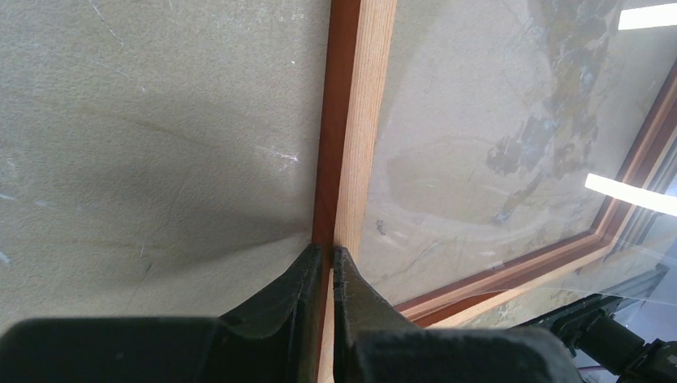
which is deeper point x=252, y=21 or point x=195, y=298
A: point x=195, y=298 B: point x=252, y=21
Answer: A: point x=195, y=298
If you measured straight from point x=45, y=113 to point x=455, y=131 with a ruler, what would you get?
A: 0.32 m B: 0.09 m C: 0.16 m D: 0.61 m
Answer: C: 0.16 m
Please give distance of point x=131, y=275 from point x=457, y=213.
A: 0.17 m B: 0.10 m
Answer: A: 0.17 m
distance camera point x=45, y=113
A: 0.10 m B: 0.15 m
Answer: A: 0.10 m
Give the depth of point x=131, y=275 relative to the camera.
A: 0.26 m B: 0.13 m
Answer: B: 0.13 m
i need the depth for point x=586, y=66
A: 0.21 m B: 0.36 m C: 0.60 m
Answer: A: 0.21 m
